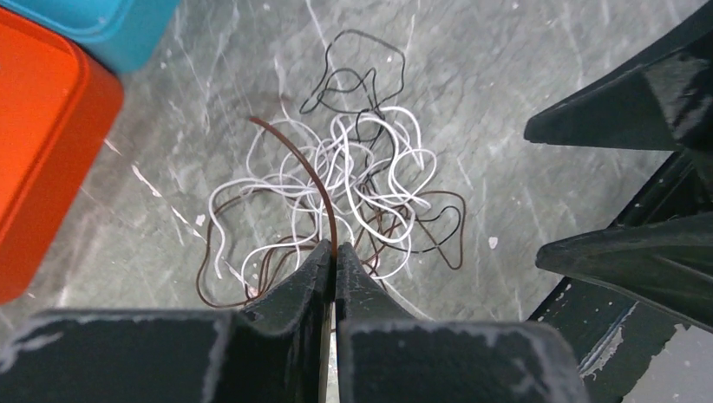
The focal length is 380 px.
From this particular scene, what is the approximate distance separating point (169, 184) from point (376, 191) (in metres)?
0.161

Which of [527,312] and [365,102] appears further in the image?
[527,312]

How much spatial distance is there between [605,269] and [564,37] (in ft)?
0.983

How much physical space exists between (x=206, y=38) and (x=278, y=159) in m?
0.109

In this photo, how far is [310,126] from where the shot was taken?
303mm

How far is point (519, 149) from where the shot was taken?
0.338m

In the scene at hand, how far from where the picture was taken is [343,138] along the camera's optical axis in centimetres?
30.1

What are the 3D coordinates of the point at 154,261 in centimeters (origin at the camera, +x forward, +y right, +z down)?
(27.7, -15.1, 4.5)

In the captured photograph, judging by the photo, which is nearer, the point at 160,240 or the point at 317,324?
the point at 317,324

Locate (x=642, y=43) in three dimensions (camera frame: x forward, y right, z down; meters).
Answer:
(0.368, 0.281, -0.155)

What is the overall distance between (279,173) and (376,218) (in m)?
0.086

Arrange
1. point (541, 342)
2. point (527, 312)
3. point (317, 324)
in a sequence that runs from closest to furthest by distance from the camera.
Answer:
point (541, 342) < point (317, 324) < point (527, 312)

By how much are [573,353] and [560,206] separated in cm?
13.4

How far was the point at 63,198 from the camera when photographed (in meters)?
0.254

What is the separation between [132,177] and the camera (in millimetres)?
276

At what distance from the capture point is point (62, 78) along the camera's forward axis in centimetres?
26.7

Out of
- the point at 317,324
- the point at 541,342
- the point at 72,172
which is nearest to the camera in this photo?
the point at 541,342

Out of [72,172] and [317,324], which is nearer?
[317,324]

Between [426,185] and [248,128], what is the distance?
15.3 centimetres

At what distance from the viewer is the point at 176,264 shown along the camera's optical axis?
27.9cm

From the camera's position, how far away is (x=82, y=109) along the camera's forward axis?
0.233m

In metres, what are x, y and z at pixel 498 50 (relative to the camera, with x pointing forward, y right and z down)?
(0.338, 0.128, -0.136)

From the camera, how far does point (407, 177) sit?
1.041 ft
